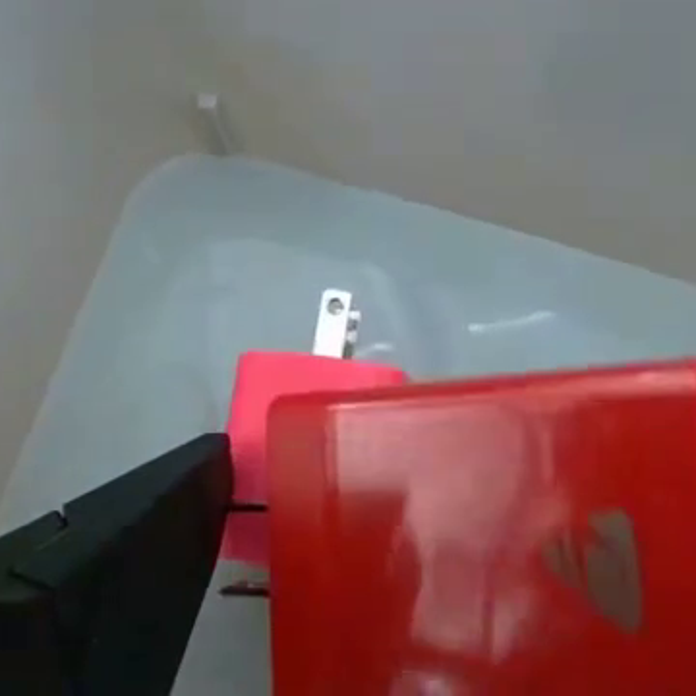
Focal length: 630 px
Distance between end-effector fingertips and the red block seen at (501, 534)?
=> 4.0 centimetres
